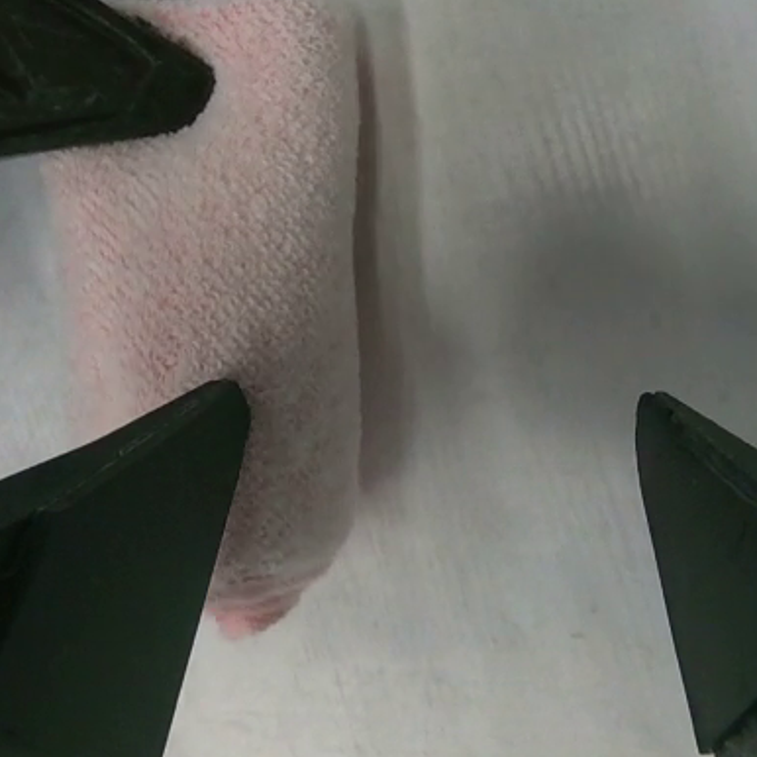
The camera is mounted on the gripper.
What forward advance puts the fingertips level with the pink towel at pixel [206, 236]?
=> Around 2.8 centimetres
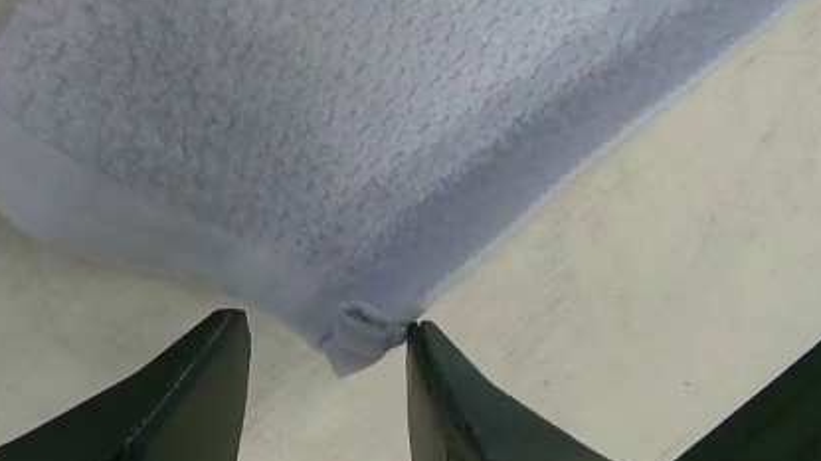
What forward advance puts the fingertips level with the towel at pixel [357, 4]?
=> Around 3.8 centimetres
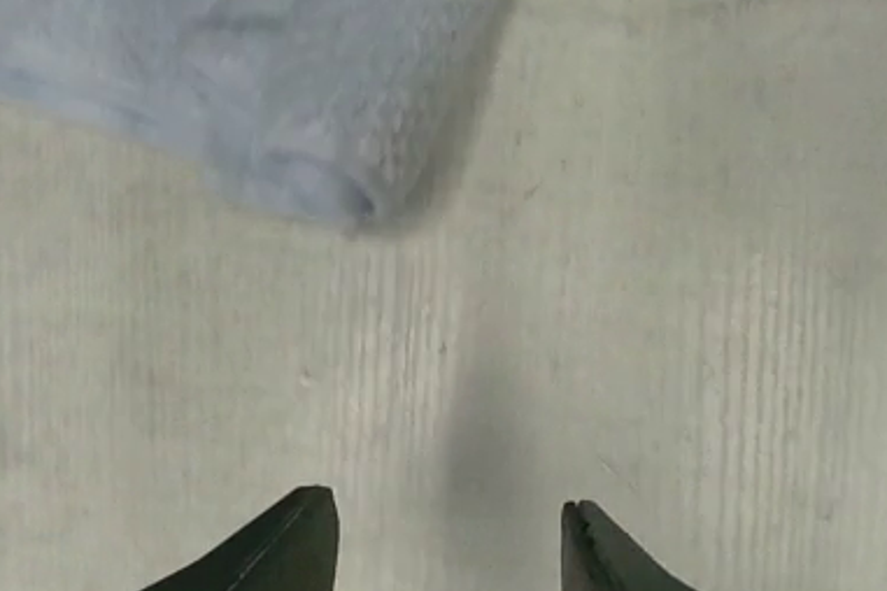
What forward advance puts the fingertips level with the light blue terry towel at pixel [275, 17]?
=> Around 13.0 centimetres
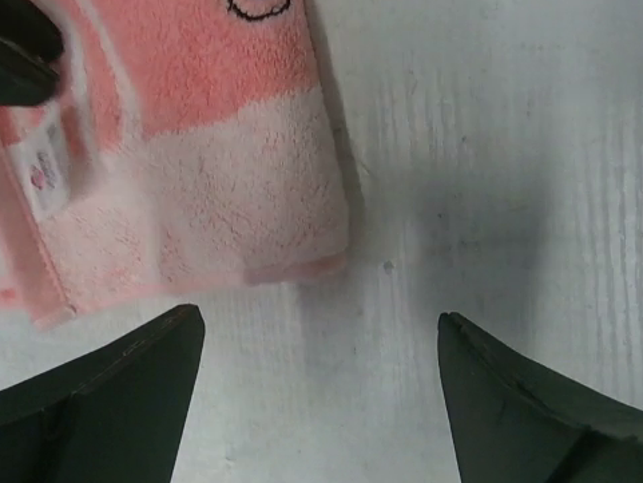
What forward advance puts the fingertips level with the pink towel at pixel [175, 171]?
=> Around 6.3 centimetres
